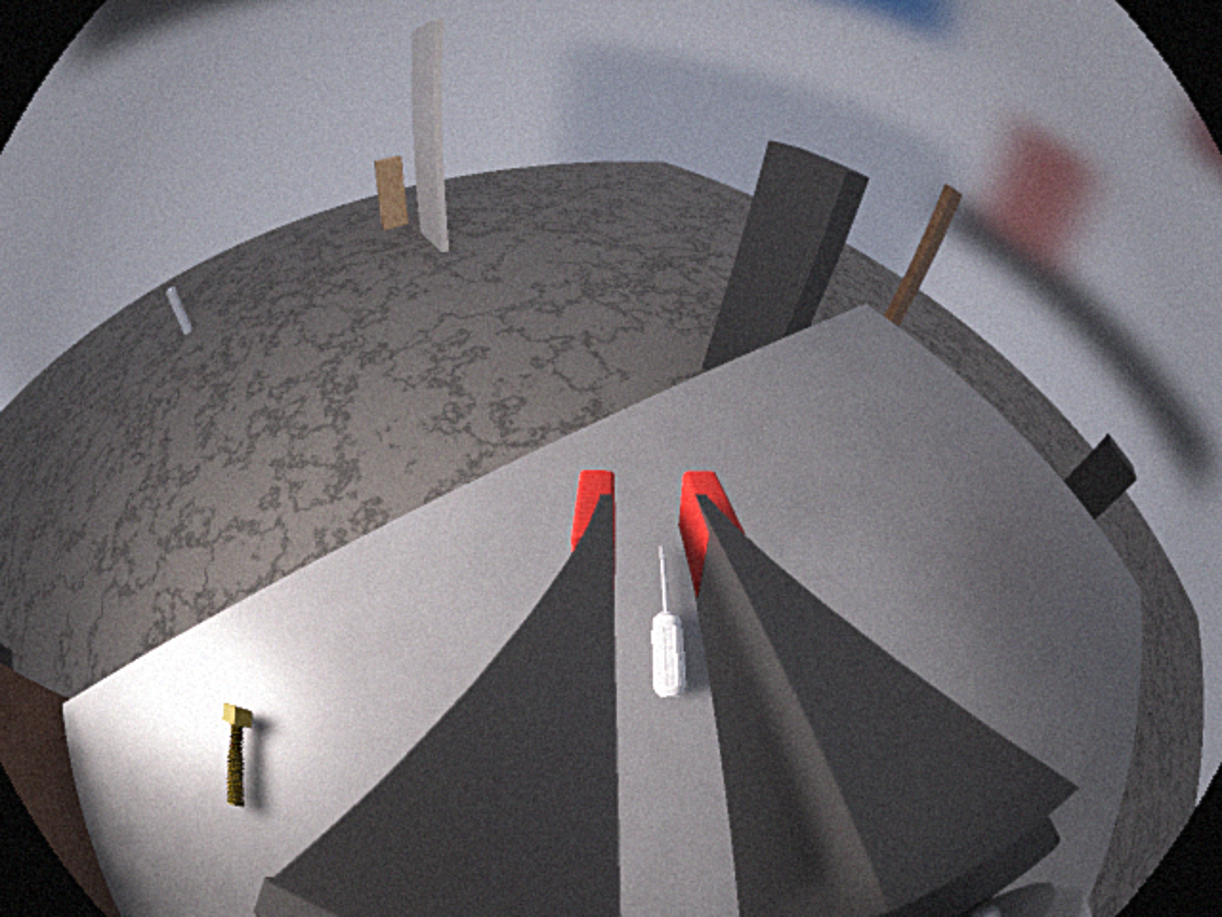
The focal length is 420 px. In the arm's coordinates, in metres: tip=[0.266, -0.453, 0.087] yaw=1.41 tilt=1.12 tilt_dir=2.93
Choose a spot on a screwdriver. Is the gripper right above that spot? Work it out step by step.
Screwdriver: at (667, 646)
Going straight down, the gripper lands at: (595, 651)
Error right in the image ~ 0.039 m
Error up in the image ~ -0.001 m
Image right, in the arm's axes = (cos(yaw), sin(yaw)) = (cos(1.41), sin(1.41)) = (0.160, 0.987)
Image up, in the arm's axes = (-sin(yaw), cos(yaw)) = (-0.987, 0.160)
Move = error right * image right + error up * image up = 0.039 * (0.160, 0.987) + (-0.001) * (-0.987, 0.160) = (0.007, 0.038) m
Goal = tip + move = (0.266, -0.453) + (0.007, 0.038) = (0.273, -0.415) m
Distance to move = sqrt(0.007**2 + 0.038**2) = 0.039 m
Lined up (within 0.02 m)? 0.039 >= 0.02, so no
